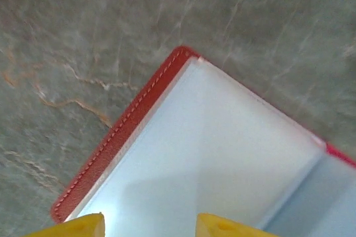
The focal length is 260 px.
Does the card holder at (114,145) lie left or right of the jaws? left
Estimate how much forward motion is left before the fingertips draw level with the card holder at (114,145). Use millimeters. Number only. 39
